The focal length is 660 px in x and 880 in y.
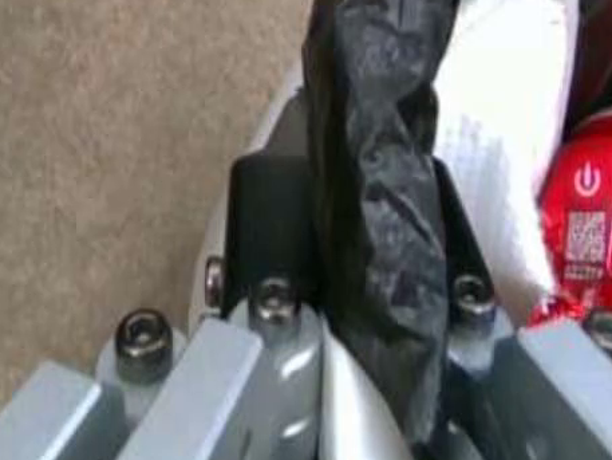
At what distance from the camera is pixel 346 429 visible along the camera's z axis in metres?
0.092

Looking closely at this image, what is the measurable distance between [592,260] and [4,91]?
313mm

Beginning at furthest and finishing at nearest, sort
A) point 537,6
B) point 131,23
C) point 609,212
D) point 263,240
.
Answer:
point 131,23, point 609,212, point 537,6, point 263,240

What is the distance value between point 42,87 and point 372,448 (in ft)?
1.106

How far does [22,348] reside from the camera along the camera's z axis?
339mm

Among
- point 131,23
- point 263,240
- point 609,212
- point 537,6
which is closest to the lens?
point 263,240

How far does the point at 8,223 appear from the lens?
13.76 inches

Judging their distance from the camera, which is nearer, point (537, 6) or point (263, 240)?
point (263, 240)

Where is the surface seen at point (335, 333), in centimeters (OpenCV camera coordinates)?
(0.4, 1.1, 9.8)

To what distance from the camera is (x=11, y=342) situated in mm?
338

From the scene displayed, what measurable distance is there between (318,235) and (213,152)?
31.2cm

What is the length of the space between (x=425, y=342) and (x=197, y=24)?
36.4 cm

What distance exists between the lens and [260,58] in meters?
0.439

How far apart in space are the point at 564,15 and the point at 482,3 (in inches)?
1.08

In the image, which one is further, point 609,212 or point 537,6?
point 609,212

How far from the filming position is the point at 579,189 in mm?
212

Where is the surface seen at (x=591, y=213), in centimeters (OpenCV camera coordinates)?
(8.9, -0.4, 21.0)

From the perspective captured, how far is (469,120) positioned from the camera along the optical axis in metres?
0.145

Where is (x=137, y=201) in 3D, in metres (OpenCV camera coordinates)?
(-0.101, -0.013, 0.381)

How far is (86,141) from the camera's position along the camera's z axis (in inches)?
14.84

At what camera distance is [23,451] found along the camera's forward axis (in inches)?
2.90

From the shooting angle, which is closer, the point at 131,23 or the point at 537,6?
the point at 537,6
